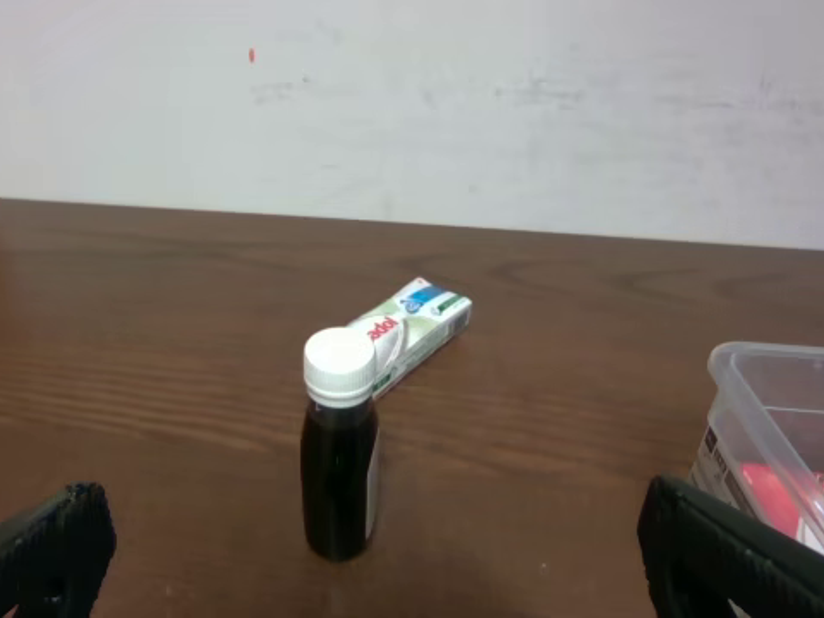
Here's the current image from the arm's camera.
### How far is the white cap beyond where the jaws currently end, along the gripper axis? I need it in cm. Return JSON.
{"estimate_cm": 12.2}

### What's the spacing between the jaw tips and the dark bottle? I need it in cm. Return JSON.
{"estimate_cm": 13.9}

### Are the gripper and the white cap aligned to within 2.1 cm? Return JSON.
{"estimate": false}

